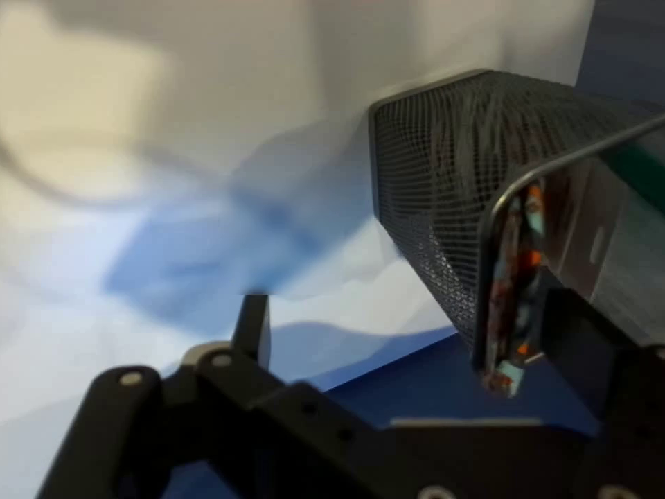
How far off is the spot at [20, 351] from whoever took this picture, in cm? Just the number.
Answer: 21.9
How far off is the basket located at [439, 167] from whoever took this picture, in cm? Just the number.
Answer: 18.7
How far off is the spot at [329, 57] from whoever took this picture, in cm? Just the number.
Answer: 21.3
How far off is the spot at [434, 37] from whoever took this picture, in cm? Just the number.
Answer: 23.2
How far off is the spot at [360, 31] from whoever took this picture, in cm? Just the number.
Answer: 21.4
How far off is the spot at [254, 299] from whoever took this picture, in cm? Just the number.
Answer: 14.8
